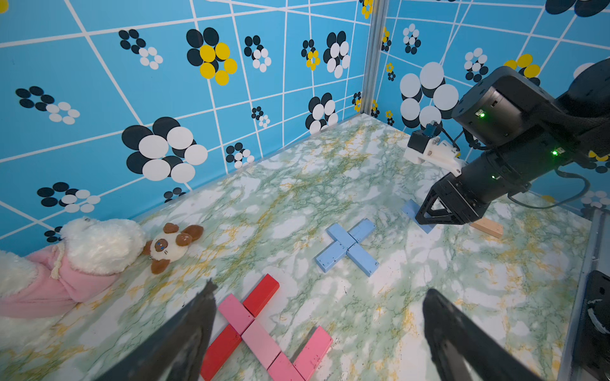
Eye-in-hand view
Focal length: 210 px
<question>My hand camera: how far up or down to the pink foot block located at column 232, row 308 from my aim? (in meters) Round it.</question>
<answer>down 0.26 m</answer>
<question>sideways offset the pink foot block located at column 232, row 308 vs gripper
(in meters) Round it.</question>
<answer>left 0.14 m</answer>
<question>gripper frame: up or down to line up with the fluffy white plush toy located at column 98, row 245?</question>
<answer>down</answer>
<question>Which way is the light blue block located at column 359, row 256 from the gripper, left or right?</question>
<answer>right</answer>
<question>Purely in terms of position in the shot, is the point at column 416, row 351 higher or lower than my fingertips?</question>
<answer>lower</answer>
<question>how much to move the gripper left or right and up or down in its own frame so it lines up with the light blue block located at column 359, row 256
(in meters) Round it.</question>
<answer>right 0.09 m, down 0.23 m</answer>
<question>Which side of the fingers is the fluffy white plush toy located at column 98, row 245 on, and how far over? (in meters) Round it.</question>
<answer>left 0.34 m</answer>
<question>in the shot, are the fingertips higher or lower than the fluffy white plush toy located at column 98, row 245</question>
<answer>lower</answer>
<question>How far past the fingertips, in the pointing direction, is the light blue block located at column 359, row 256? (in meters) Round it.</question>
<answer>approximately 0.25 m</answer>
